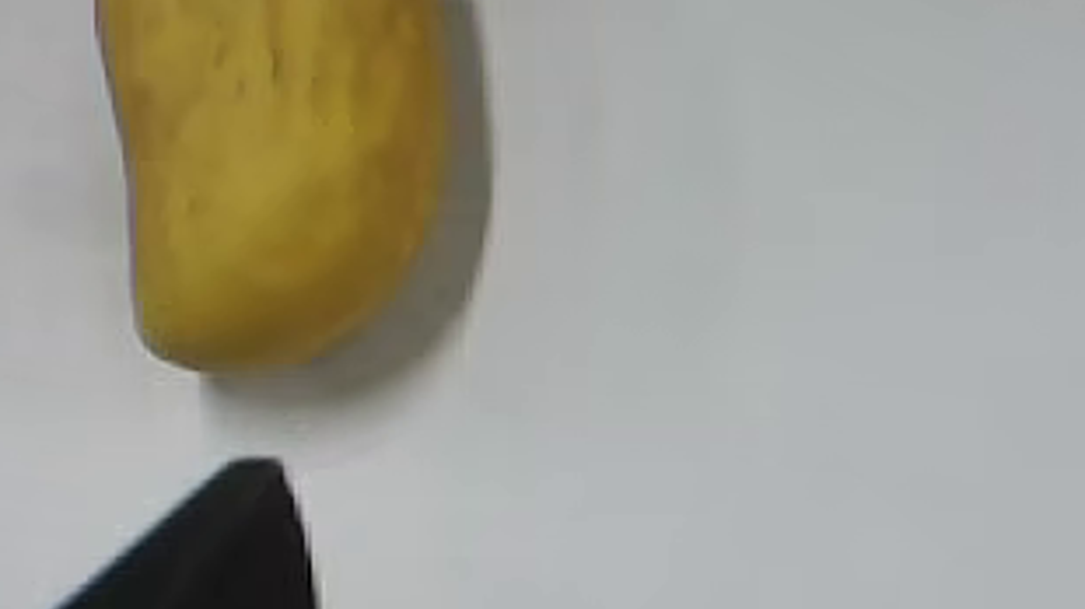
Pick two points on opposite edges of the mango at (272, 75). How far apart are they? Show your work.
Actual size ≈ 5.8 cm
Edges: (113, 97), (443, 52)
Apparent size = √((443 − 113)² + (97 − 52)²) = 333 px
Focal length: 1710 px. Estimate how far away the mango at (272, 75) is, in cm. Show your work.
Distance = focal length × actual size ÷ apparent size = 1710 × 5.8 ÷ 333 = 29.8 cm
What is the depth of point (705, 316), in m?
0.338
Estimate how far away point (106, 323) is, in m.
0.331
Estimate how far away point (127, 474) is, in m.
0.319
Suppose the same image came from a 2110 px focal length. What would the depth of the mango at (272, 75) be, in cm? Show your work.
Distance = focal length × actual size ÷ apparent size = 2110 × 5.8 ÷ 333 = 36.8 cm
